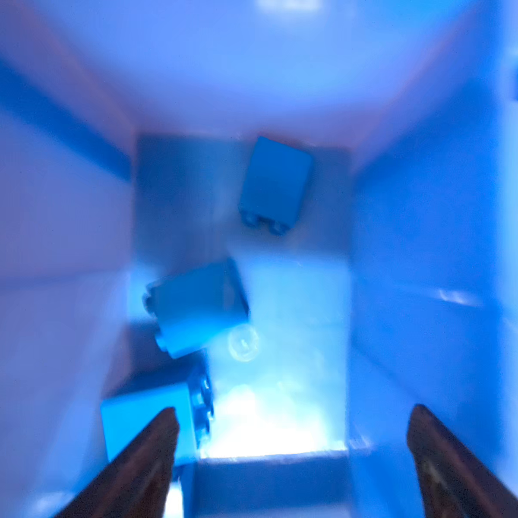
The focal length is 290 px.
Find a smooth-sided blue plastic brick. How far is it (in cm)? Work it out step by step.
Location: (280, 164)
Edge pixels: (265, 220), (286, 145)
Size in the image = sqrt((286 - 265)^2 + (220 - 145)^2) = 78 px
Actual size ≈ 3.9 cm
Depth = focal length * actual size / size in the image = 290 * 3.9 / 78 = 14.5 cm
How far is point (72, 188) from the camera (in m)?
0.11
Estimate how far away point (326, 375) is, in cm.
17.6
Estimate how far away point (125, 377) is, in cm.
15.7
